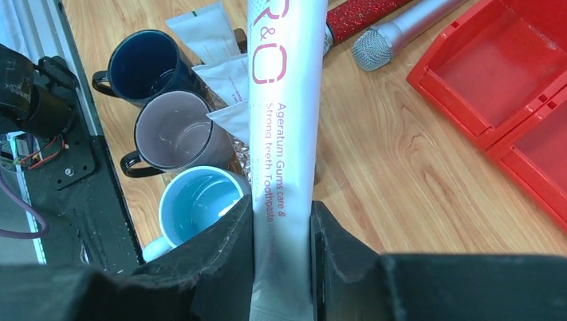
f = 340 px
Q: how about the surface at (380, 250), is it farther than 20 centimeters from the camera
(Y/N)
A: Y
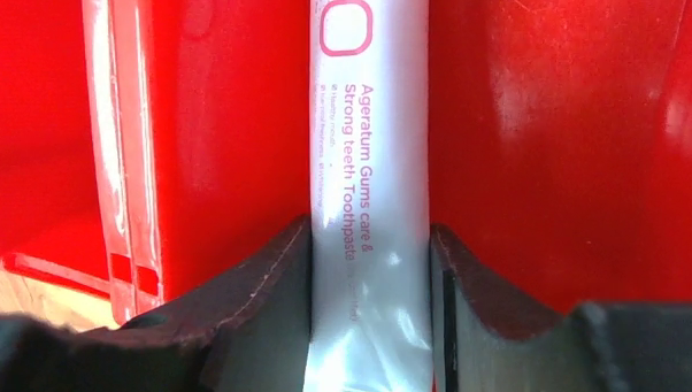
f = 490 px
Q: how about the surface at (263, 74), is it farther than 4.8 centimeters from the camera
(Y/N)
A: Y
